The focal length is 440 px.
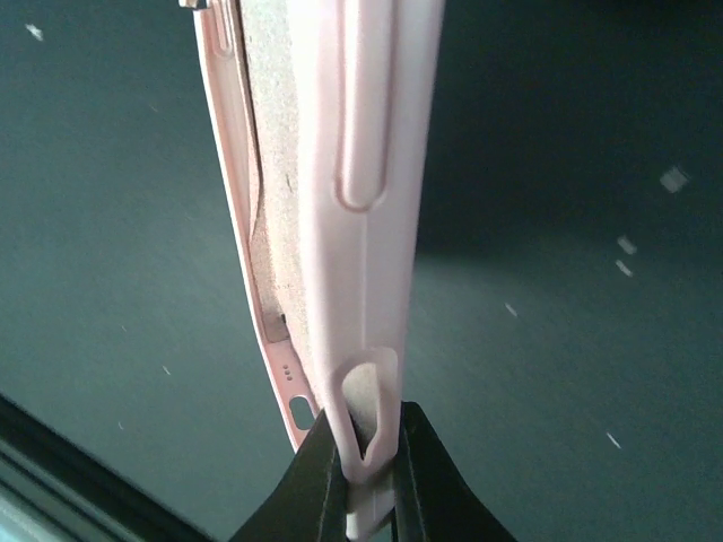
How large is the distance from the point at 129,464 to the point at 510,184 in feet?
0.84

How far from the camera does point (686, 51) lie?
0.359 feet

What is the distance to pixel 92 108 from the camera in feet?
0.61

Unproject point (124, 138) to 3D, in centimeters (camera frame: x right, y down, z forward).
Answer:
(-9.7, -5.6, 18.4)

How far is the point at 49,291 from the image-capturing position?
233 millimetres

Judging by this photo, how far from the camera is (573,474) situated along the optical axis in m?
0.15

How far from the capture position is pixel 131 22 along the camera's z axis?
166mm

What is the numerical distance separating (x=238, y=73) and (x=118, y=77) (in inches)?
2.77

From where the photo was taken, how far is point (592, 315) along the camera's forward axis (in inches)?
5.38

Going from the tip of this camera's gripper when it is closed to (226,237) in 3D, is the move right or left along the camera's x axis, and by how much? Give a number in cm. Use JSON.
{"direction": "left", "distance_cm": 5.6}

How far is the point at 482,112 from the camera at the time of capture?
131mm

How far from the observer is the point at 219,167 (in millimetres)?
170

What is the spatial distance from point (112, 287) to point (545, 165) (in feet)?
0.65

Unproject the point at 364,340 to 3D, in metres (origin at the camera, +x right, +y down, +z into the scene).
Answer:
(0.001, 0.010, 0.064)

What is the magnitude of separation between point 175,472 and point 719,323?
9.89 inches

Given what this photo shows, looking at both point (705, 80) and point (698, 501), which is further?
point (698, 501)

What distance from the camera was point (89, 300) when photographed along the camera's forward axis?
0.22 meters

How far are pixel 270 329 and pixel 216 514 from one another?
13.6 cm

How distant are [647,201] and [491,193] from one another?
42mm

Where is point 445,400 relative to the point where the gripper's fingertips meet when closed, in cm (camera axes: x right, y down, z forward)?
(3.0, 1.4, 6.9)

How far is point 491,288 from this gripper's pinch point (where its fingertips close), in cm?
7.1

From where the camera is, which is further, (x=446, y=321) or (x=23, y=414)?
(x=23, y=414)

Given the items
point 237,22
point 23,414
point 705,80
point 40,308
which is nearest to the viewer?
point 705,80

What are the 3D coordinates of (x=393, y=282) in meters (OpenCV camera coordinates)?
(0.005, 0.001, 0.061)

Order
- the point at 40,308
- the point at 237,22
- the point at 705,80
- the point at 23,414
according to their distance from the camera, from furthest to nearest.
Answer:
the point at 23,414
the point at 40,308
the point at 237,22
the point at 705,80

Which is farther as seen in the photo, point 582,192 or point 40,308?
point 40,308

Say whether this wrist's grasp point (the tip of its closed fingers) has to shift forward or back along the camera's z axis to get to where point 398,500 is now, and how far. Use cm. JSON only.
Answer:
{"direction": "back", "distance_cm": 2.0}
